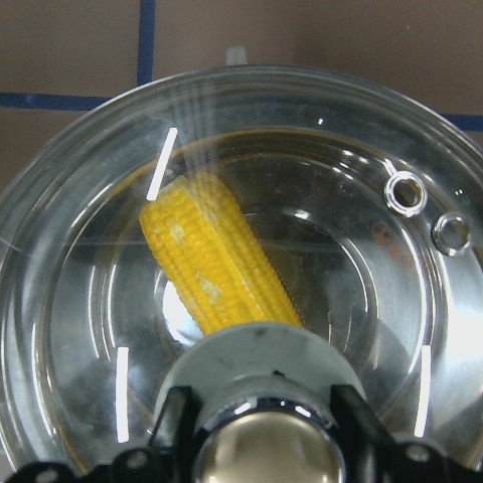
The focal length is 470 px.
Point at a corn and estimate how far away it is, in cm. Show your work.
Pixel: (200, 238)
Endpoints: (175, 287), (257, 242)
Size in pixels = sqrt((257 - 175)^2 + (287 - 242)^2) = 94 px
Physical size ≈ 4.9 cm
Distance = focal length * physical size / size in pixels = 470 * 4.9 / 94 = 24.5 cm
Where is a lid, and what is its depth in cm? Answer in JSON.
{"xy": [68, 346], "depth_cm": 22.4}
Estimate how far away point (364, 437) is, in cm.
12.2
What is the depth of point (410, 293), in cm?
24.7
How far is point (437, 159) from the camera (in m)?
0.187
